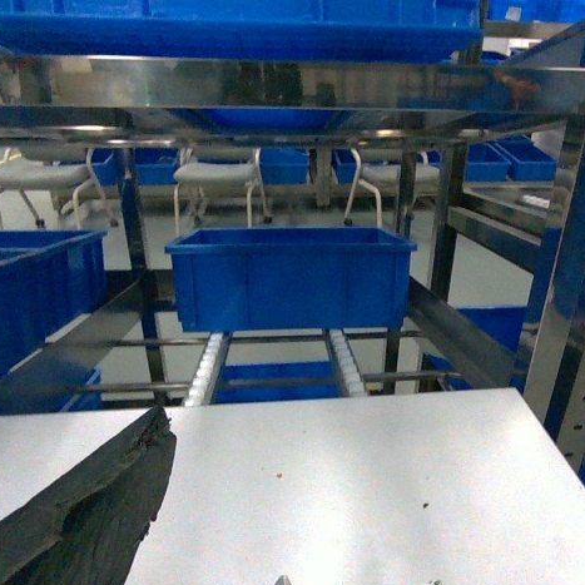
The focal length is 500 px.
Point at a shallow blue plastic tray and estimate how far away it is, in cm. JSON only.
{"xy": [258, 278], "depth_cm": 95.3}
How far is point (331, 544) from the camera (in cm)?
40.0
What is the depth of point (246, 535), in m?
0.407
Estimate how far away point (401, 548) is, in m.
0.398
